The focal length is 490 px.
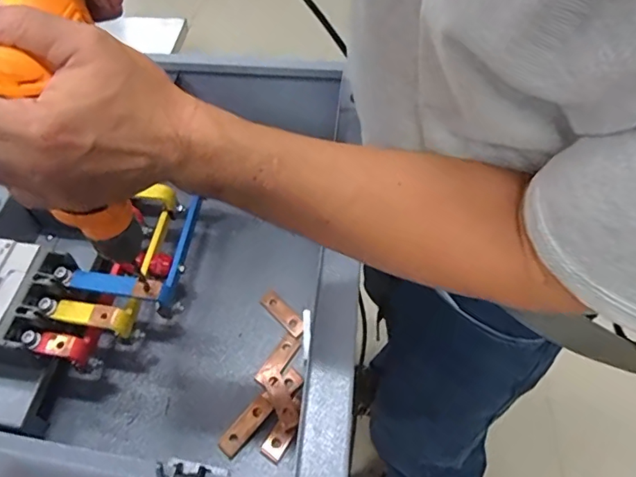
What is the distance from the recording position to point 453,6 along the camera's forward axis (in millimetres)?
201

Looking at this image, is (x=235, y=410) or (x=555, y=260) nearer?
(x=555, y=260)

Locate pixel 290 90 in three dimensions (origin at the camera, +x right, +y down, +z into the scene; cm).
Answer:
(-4.3, -22.9, 74.4)

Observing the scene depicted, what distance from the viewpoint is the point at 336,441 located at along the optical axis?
1.182 feet

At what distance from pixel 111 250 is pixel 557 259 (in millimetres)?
321

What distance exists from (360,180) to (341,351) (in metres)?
0.162

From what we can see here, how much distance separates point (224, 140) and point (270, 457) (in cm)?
34.0

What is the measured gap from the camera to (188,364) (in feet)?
1.754

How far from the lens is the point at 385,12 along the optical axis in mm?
287

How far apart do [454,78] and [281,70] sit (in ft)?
1.215

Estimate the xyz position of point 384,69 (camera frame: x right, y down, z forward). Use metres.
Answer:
(0.043, -0.113, 0.326)

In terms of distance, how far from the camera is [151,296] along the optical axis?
1.608 feet

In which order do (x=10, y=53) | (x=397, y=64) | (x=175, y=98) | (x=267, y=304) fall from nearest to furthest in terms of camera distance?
(x=10, y=53) → (x=175, y=98) → (x=397, y=64) → (x=267, y=304)

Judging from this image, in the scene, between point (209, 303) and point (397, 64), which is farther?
point (209, 303)

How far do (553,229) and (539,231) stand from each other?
11mm

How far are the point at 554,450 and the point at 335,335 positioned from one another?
42.05 inches

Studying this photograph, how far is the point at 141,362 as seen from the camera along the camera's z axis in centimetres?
53.3

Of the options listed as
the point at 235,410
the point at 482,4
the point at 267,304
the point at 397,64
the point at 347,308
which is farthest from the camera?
the point at 267,304

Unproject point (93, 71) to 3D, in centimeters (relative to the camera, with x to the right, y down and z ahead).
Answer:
(-11.5, -8.5, 23.3)

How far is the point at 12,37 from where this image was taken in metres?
0.215

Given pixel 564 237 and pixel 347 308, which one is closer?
pixel 564 237

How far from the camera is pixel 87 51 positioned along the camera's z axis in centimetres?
23.0

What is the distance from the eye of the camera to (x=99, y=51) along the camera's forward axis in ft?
0.765
